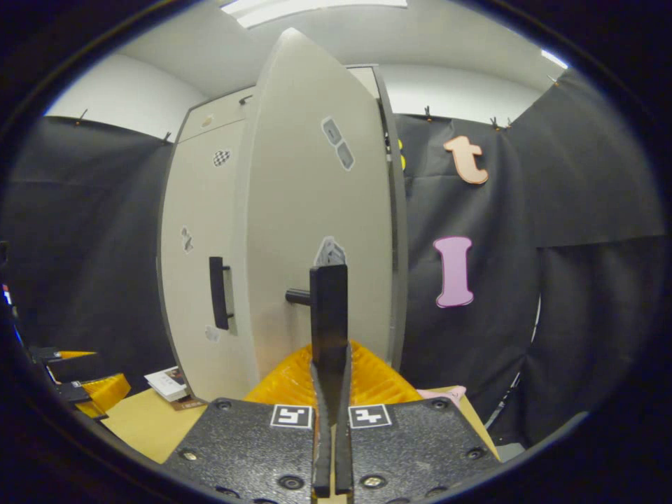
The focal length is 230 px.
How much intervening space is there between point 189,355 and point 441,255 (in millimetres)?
931

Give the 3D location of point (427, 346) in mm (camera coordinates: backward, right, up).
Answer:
(-841, 403, -466)

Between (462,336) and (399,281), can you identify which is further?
(462,336)

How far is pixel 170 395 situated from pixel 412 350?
3.119 ft

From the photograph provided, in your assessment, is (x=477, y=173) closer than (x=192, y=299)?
No

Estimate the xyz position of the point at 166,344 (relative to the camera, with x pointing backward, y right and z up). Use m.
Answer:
(-0.797, -0.850, -0.522)

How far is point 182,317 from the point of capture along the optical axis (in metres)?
0.404

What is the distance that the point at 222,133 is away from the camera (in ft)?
1.295

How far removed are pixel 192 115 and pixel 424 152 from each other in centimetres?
92.7

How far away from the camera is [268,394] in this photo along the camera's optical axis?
7.8 cm

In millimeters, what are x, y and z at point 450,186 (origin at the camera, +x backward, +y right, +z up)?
(-836, 492, 320)

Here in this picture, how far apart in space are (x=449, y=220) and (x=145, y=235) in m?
1.397

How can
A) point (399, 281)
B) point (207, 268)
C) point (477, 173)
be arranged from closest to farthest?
point (399, 281), point (207, 268), point (477, 173)

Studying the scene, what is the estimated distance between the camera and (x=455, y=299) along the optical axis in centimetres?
80.1

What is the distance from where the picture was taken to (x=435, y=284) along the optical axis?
2.755ft

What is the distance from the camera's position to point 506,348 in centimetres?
74.1

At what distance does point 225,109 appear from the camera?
404 millimetres

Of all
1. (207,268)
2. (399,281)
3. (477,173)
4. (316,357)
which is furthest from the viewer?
(477,173)

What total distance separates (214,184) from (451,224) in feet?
2.778

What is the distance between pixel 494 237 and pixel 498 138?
0.610 metres

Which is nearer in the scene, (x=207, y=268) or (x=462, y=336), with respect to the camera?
(x=207, y=268)

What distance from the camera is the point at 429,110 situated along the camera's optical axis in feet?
2.868

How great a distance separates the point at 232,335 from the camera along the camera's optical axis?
1.252ft
